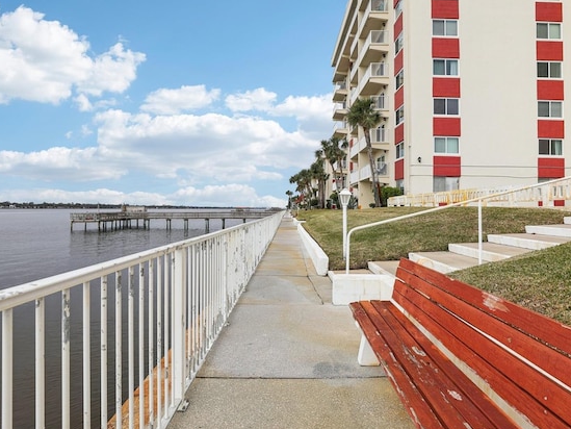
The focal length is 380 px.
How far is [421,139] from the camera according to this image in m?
24.5

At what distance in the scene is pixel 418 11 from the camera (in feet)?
80.4

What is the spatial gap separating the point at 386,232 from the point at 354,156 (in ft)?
89.3

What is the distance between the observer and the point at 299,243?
15.5 m

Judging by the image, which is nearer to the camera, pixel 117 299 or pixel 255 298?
pixel 117 299

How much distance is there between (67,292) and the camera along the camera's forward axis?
5.26 ft

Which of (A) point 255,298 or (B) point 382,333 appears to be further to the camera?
(A) point 255,298

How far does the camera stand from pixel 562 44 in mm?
24480

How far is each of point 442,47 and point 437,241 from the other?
20.1m

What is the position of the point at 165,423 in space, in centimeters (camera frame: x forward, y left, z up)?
(259, 81, -142)

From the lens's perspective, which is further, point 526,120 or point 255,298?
point 526,120

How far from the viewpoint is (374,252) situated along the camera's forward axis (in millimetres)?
9122

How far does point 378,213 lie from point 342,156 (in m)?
34.1

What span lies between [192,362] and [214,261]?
1368 mm

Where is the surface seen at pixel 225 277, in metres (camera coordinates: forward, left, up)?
(4.82, 0.77, -0.80)

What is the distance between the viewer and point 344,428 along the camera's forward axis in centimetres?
261

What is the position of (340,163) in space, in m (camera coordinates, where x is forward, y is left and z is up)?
(48.79, -7.15, 6.52)

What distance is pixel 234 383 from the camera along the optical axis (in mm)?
3231

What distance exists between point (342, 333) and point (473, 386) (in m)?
2.41

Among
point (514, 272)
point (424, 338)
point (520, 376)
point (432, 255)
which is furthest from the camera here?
point (432, 255)

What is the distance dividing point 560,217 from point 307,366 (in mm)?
10103

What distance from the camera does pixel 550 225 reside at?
9032mm

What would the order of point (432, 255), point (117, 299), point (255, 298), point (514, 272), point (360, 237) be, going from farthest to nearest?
point (360, 237)
point (432, 255)
point (255, 298)
point (514, 272)
point (117, 299)
